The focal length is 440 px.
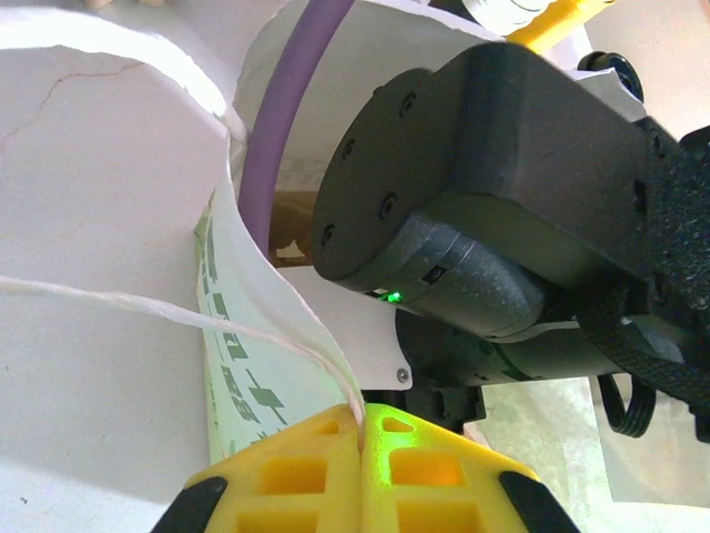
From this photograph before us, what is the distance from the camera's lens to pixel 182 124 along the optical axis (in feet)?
1.115

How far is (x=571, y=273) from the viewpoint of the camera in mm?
92

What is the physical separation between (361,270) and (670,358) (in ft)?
0.249

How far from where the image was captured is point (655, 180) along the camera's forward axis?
100 mm

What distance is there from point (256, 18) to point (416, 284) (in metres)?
0.382

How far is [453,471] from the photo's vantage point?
69 mm

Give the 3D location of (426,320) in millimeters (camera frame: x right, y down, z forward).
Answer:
(30, 23, 184)

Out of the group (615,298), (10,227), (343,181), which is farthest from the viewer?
(10,227)

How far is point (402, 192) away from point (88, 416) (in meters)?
0.284

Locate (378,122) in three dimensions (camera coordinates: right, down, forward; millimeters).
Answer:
(6, -36, 110)

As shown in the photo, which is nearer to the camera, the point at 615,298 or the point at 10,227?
the point at 615,298

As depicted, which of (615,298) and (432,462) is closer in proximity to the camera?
(432,462)

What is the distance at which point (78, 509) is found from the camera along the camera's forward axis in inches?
10.48

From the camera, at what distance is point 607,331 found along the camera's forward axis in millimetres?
94

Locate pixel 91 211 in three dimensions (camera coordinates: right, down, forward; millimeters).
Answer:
(-182, -38, 299)

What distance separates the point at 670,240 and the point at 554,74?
0.047 meters

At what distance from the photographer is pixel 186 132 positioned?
1.116 ft

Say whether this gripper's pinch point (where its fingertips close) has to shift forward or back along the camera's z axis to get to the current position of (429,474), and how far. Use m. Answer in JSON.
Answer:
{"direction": "back", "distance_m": 0.022}

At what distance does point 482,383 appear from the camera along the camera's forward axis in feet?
0.589

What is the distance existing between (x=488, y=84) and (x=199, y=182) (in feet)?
0.975

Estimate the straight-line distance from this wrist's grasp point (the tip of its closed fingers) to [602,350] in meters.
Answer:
0.057

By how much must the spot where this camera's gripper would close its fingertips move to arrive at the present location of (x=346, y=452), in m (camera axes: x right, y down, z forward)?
(-0.003, -0.005, -0.023)

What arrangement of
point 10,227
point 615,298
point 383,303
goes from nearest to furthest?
point 615,298 < point 383,303 < point 10,227

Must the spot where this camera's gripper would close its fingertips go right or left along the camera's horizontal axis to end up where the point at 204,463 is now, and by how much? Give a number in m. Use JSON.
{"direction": "left", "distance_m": 0.108}

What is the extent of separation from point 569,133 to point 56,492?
32.9 cm

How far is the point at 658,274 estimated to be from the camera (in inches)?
3.65

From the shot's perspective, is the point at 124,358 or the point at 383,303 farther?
the point at 124,358
